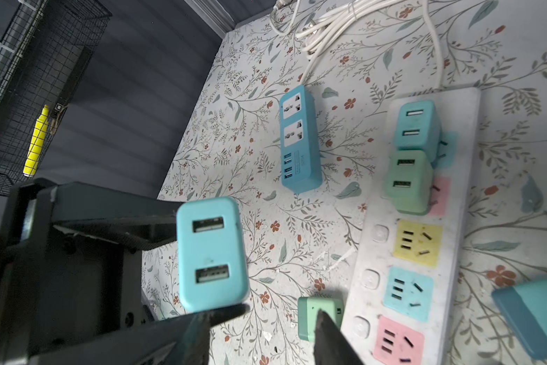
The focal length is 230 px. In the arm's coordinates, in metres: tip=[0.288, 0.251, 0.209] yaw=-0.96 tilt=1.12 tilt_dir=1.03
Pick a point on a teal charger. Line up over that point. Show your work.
Teal charger: at (414, 126)
Going straight down, the gripper lands at: (382, 324)
Error right in the picture ~ 0.074 m
Error up in the picture ~ 0.136 m
Picture right, in the arm's axes = (cos(yaw), sin(yaw)) = (cos(-0.96), sin(-0.96)) = (0.574, -0.819)
Picture up, in the arm's axes = (-sin(yaw), cos(yaw)) = (0.819, 0.574)
Move = error right * picture right + error up * picture up = 0.074 * (0.574, -0.819) + 0.136 * (0.819, 0.574) = (0.154, 0.017) m
Goal = tip + move = (0.288, 0.251) + (0.154, 0.017) = (0.442, 0.268) m
Distance to move = sqrt(0.154**2 + 0.017**2) = 0.155 m
Lined up before moving (within 0.02 m)? 0.155 >= 0.02, so no
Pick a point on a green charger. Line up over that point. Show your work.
Green charger: at (408, 180)
Going straight down, the gripper lands at: (382, 324)
Error right in the picture ~ 0.057 m
Error up in the picture ~ 0.094 m
Picture right, in the arm's axes = (cos(yaw), sin(yaw)) = (cos(-0.96), sin(-0.96)) = (0.574, -0.819)
Picture up, in the arm's axes = (-sin(yaw), cos(yaw)) = (0.819, 0.574)
Move = error right * picture right + error up * picture up = 0.057 * (0.574, -0.819) + 0.094 * (0.819, 0.574) = (0.110, 0.007) m
Goal = tip + move = (0.288, 0.251) + (0.110, 0.007) = (0.398, 0.258) m
Distance to move = sqrt(0.110**2 + 0.007**2) = 0.110 m
Lined up before moving (within 0.02 m)? 0.110 >= 0.02, so no
